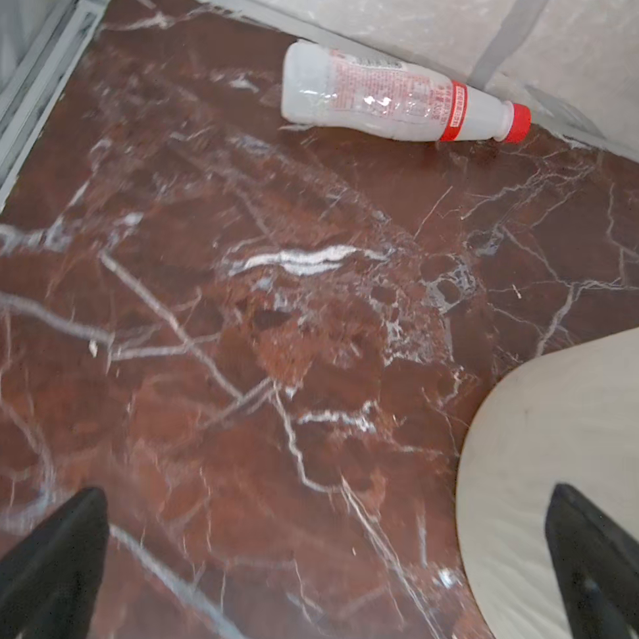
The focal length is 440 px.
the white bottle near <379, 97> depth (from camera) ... 33 cm.
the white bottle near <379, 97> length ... 20 cm.
